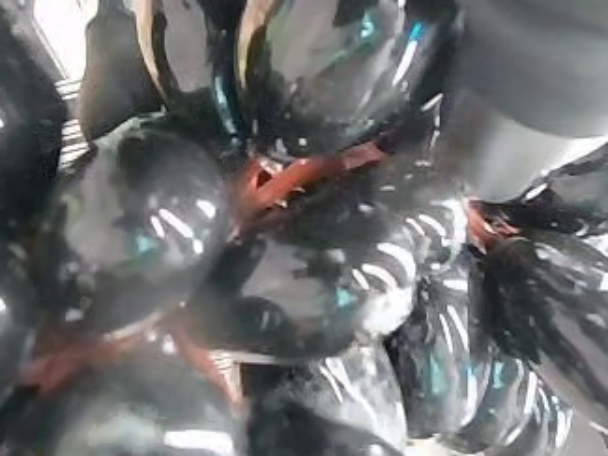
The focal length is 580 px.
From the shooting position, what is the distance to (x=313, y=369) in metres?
0.072

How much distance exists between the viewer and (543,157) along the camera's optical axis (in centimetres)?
6.9

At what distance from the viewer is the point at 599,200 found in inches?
3.74

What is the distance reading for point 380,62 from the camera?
0.060m

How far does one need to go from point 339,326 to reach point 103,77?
2.49 inches

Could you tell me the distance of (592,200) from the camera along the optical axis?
95 mm

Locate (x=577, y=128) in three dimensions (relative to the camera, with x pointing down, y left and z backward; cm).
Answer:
(-1.1, -2.9, -6.3)

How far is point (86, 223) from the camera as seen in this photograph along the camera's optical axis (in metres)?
0.057

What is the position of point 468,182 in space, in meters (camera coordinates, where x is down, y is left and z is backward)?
(-0.006, -0.021, -0.077)

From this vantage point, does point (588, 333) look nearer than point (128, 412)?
No

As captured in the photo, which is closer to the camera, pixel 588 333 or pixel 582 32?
pixel 582 32

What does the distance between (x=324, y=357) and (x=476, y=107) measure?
0.110 ft

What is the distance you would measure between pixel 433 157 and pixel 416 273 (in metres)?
0.017

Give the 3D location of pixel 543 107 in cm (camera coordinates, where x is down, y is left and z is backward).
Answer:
(-1.3, -2.5, -6.2)

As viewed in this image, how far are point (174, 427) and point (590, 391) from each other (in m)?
0.061

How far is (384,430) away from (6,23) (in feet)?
0.216

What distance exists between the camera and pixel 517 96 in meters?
0.062

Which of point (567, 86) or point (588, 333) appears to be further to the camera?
point (588, 333)

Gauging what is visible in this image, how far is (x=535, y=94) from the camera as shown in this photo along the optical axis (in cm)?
6.1

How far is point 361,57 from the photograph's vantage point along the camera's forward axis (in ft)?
0.194

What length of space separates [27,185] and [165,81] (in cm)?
2.3
